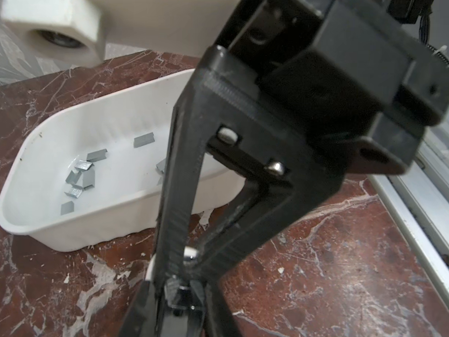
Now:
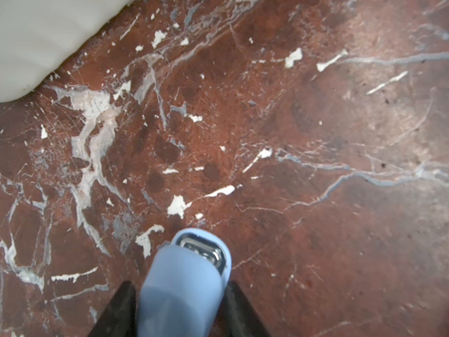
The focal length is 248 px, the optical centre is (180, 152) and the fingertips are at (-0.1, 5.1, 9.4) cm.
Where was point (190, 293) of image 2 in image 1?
out of view
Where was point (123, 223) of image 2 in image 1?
out of view
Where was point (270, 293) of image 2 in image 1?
out of view
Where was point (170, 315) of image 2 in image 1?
out of view
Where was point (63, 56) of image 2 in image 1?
[101, 241]
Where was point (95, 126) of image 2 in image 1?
[98, 290]
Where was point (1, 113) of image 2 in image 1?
[49, 253]
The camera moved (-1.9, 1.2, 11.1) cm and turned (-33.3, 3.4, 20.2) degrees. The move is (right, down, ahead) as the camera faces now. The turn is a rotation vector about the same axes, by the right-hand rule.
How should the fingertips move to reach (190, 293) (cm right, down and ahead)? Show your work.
Same point in image 1: out of view, so can't triangulate
Depth by eye ≈ 7.9 cm
Right of the camera ≈ 0.3 cm
Down from the camera ≈ 4.2 cm
From the fingertips = (right, down, depth) - fingertips = (0.3, 4.2, 7.9) - (-0.1, 5.1, 9.4) = (0.4, -0.9, -1.5) cm
Would closing now pinch that exact spot? maybe
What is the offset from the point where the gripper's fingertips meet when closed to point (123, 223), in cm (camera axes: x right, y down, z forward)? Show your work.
Same point in image 1: out of view, so can't triangulate
Depth by eye ≈ 12.9 cm
Right of the camera ≈ -3.0 cm
Down from the camera ≈ 3.5 cm
From the fingertips = (right, down, depth) - fingertips = (-3.0, 3.5, 12.9) - (-0.1, 5.1, 9.4) = (-2.9, -1.6, 3.5) cm
Would closing now pinch that exact spot? no
